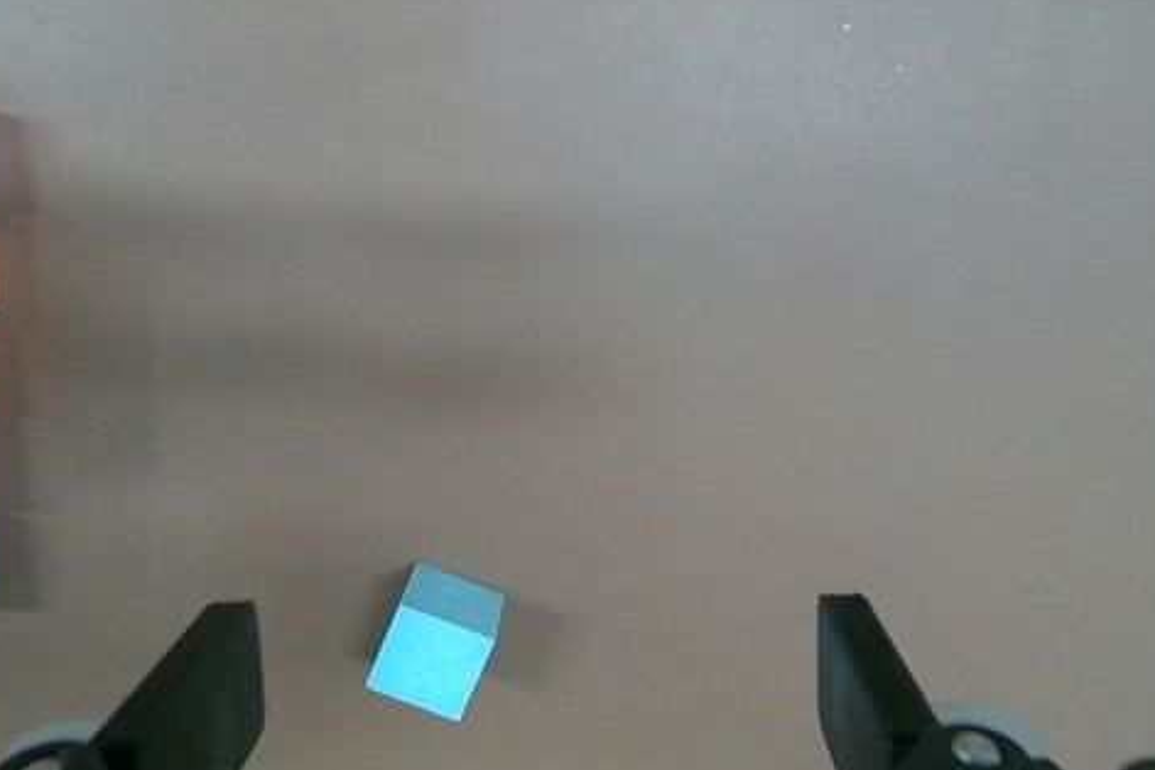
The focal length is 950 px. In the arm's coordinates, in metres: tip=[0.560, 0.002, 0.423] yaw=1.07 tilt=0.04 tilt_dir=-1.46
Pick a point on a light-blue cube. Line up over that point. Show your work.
Light-blue cube: pixel (442, 628)
Going straight down, the gripper lands at: (600, 264)
Gap right in the image: about -0.096 m
Gap up in the image: about -0.211 m
Image right, in the arm's axes = (cos(yaw), sin(yaw)) = (cos(1.07), sin(1.07)) = (0.480, 0.877)
Image up, in the arm's axes = (-sin(yaw), cos(yaw)) = (-0.877, 0.480)
Move = gap right * image right + gap up * image up = -0.096 * (0.480, 0.877) + (-0.211) * (-0.877, 0.480) = (0.139, -0.185) m
Goal = tip + move = (0.560, 0.002) + (0.139, -0.185) = (0.699, -0.183) m
Length of the move = sqrt(0.139^2 + (-0.185)^2) = 0.231 m
Already lined up (within 0.02 m)? 0.231 >= 0.02, so no
